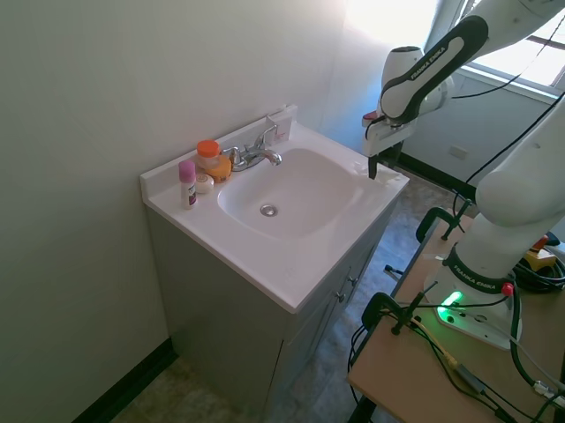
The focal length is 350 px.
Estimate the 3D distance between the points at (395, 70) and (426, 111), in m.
0.130
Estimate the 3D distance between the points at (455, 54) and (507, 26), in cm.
8.3
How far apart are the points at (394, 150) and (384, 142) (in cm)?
10.5
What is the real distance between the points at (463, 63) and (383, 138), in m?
0.296
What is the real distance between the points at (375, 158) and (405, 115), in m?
0.216
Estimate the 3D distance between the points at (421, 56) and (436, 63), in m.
0.151
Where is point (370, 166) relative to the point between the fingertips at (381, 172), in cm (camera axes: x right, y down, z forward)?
-4.6, -1.0, -4.5
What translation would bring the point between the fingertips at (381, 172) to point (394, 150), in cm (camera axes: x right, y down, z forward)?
3.1, -6.3, -1.9
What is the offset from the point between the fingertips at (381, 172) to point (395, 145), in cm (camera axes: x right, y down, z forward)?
3.1, -7.4, -2.8
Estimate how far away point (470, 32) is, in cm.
60.6
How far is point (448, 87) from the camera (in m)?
0.775
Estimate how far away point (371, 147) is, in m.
0.907
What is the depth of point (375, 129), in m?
0.890
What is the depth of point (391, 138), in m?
0.948
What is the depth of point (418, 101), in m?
0.723
